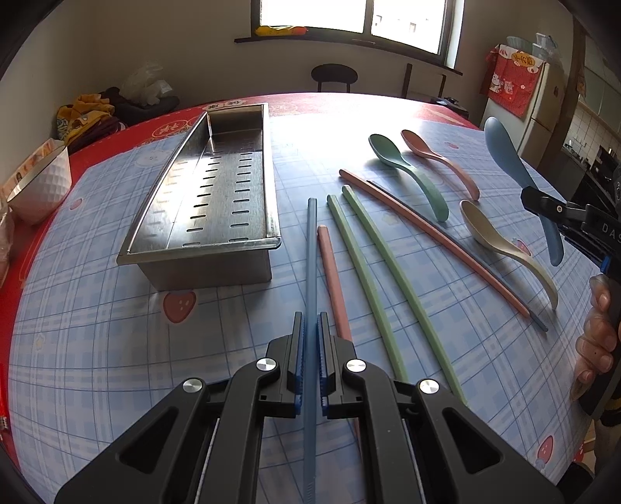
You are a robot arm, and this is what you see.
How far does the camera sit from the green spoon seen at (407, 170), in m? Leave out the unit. 0.221
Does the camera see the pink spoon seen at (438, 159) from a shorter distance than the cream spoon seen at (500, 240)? no
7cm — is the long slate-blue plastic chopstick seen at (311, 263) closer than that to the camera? no
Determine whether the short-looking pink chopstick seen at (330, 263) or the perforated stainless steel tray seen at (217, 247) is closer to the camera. perforated stainless steel tray
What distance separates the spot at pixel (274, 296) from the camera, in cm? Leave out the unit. 14.2
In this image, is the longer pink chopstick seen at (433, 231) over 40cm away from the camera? no
